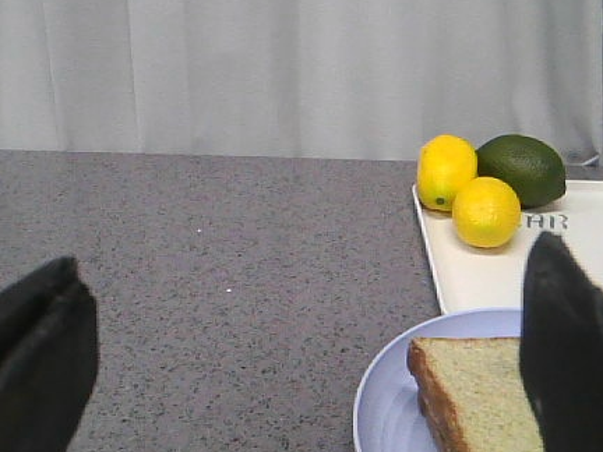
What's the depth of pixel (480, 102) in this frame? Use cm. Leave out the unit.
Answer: 76.0
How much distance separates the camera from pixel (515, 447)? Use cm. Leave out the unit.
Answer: 31.7
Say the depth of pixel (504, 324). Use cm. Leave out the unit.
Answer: 46.0
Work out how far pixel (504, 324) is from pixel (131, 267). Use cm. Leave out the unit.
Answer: 29.8
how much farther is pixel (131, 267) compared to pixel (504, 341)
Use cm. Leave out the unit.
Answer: 17.4
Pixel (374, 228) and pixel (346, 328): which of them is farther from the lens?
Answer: pixel (374, 228)
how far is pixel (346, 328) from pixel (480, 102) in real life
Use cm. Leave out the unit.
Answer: 37.7
